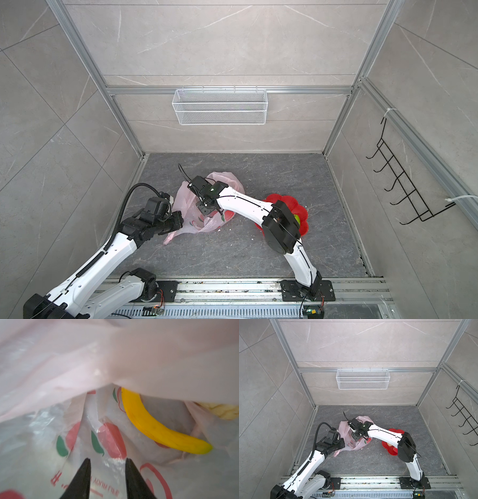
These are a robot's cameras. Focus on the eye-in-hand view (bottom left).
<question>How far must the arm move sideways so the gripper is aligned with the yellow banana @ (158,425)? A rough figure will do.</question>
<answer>Right 8 centimetres.</answer>
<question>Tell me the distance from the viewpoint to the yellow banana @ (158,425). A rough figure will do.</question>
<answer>Roughly 17 centimetres.</answer>
